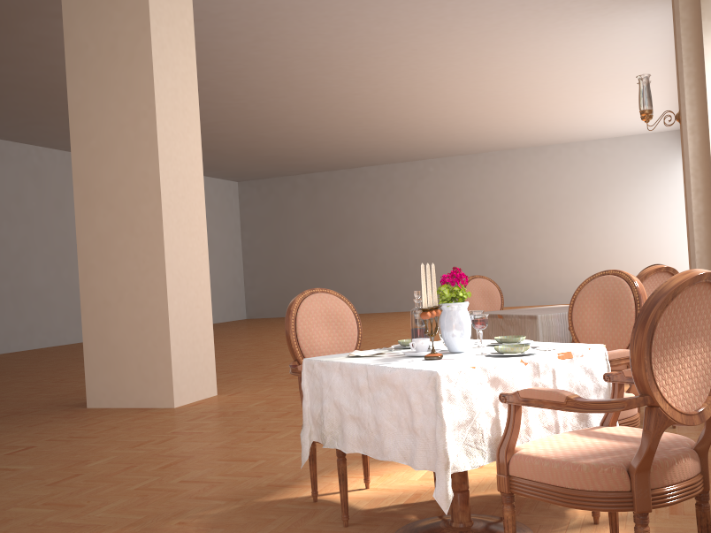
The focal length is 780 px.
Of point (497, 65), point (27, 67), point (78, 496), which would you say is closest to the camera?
point (78, 496)

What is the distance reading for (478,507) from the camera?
3.17 m

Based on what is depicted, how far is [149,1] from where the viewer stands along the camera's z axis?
255 inches

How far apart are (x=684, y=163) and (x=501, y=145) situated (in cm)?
1423

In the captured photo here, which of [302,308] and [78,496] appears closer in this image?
[302,308]

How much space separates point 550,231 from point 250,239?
8533 millimetres

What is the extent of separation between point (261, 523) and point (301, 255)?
19.1 metres

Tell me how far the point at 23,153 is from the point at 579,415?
1483 cm

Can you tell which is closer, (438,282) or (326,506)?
(326,506)

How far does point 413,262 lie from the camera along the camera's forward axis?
21.0 metres

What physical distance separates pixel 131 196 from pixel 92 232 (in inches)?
19.6

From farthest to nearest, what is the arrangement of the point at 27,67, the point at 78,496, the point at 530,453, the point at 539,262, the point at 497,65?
the point at 539,262 > the point at 497,65 > the point at 27,67 > the point at 78,496 > the point at 530,453

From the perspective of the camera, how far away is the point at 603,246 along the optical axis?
19162 millimetres

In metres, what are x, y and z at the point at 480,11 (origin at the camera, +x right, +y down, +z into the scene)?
(1.47, -2.99, 9.24)

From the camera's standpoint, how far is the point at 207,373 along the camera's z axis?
691 cm

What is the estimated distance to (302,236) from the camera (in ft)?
72.7

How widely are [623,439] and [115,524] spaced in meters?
2.11

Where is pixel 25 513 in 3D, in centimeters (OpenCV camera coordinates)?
(-149, 111, 354)

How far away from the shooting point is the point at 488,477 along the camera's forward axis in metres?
3.62

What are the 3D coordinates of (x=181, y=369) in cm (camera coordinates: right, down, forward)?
(-145, 86, 656)

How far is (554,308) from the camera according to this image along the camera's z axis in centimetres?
531

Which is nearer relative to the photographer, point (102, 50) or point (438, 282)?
point (102, 50)

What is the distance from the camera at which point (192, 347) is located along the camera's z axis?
6.72 meters
